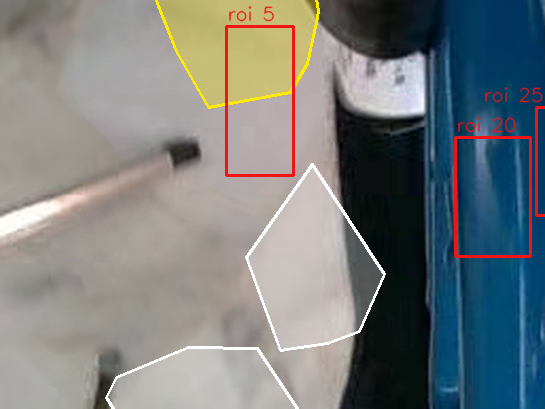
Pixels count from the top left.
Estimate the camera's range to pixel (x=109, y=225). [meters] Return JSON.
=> {"answer_m": 1.052}
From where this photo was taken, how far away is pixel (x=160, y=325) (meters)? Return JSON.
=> {"answer_m": 1.090}
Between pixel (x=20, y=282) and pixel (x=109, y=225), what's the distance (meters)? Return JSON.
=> {"answer_m": 0.164}
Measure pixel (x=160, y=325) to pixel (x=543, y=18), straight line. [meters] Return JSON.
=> {"answer_m": 1.051}
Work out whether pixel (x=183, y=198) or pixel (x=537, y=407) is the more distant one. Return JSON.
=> {"answer": "pixel (x=183, y=198)"}
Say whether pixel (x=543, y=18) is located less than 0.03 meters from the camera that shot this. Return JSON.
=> {"answer": false}
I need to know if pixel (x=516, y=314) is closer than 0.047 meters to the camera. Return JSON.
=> {"answer": false}
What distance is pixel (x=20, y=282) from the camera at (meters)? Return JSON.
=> {"answer_m": 1.132}
